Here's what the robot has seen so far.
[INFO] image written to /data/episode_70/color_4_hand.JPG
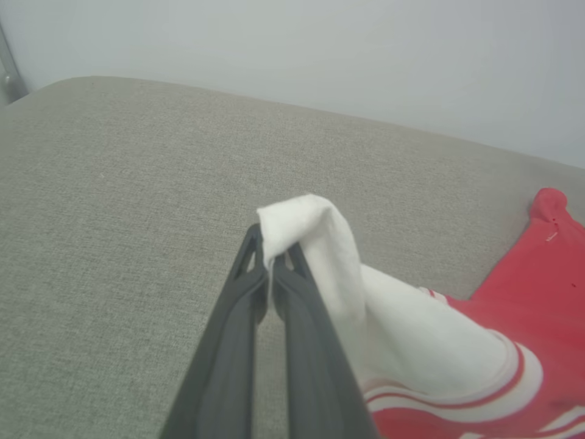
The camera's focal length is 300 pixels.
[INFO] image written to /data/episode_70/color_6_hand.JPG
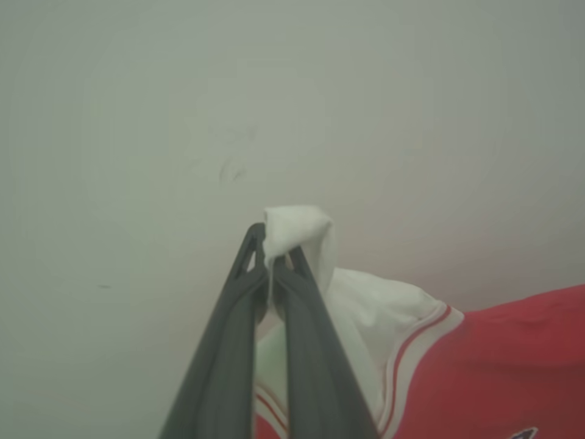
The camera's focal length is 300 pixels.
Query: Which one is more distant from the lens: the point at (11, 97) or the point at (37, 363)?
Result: The point at (37, 363)
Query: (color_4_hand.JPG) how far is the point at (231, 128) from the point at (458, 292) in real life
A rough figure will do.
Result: 29 centimeters
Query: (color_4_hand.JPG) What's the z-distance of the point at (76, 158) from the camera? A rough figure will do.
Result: 27 centimeters
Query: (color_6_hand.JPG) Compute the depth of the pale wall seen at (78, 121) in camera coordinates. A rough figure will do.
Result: 22 centimeters
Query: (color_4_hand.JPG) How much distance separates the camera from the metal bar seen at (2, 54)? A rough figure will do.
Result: 60 centimeters
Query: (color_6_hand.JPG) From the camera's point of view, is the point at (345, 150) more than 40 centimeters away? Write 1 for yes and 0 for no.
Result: 0
